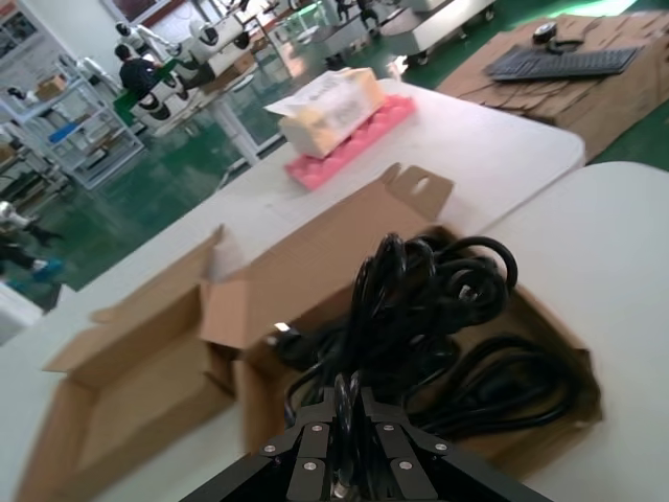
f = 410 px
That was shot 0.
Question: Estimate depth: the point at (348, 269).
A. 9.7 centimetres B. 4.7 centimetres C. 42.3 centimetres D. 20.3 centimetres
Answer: C. 42.3 centimetres

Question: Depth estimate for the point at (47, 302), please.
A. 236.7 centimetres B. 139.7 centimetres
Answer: A. 236.7 centimetres

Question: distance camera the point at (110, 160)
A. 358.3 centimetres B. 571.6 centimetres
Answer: B. 571.6 centimetres

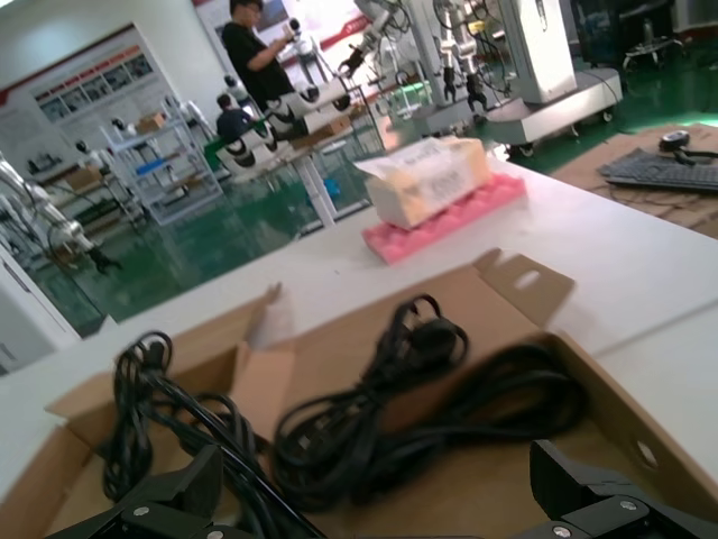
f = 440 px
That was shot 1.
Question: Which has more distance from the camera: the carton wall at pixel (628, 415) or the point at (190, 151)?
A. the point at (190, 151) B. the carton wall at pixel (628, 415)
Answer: A. the point at (190, 151)

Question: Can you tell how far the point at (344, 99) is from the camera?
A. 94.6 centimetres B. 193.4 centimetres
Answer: B. 193.4 centimetres

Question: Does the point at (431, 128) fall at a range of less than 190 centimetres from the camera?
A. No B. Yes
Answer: A. No

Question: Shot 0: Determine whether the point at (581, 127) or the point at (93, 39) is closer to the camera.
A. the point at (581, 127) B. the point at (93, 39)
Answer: A. the point at (581, 127)

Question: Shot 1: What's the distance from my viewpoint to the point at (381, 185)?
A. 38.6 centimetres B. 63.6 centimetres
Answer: B. 63.6 centimetres

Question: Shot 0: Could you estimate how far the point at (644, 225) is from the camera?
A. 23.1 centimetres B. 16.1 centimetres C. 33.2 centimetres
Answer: C. 33.2 centimetres

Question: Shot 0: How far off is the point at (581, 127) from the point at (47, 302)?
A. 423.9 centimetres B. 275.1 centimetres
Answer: B. 275.1 centimetres

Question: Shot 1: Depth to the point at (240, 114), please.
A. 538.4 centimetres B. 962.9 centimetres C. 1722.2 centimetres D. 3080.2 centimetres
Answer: A. 538.4 centimetres

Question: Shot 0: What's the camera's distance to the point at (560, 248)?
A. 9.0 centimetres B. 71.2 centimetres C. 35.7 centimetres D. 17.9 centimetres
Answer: C. 35.7 centimetres

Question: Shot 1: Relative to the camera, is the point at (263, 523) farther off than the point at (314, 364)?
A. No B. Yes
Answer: A. No

